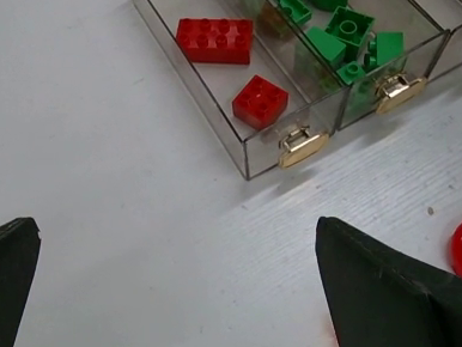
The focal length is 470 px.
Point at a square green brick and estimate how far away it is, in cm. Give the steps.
Location: (348, 25)
Opposite edges: (328, 26), (365, 40)
Span in the image = sqrt((365 - 328)**2 + (40 - 26)**2) = 40 px
Physical span ~ 3.2 cm
Depth = focal length * physical span / span in the image = 470 * 3.2 / 40 = 37.6 cm
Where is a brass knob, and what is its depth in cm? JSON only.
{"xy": [396, 89], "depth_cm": 33.0}
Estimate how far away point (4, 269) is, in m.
0.126
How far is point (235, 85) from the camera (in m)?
0.392
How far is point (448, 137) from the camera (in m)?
0.349
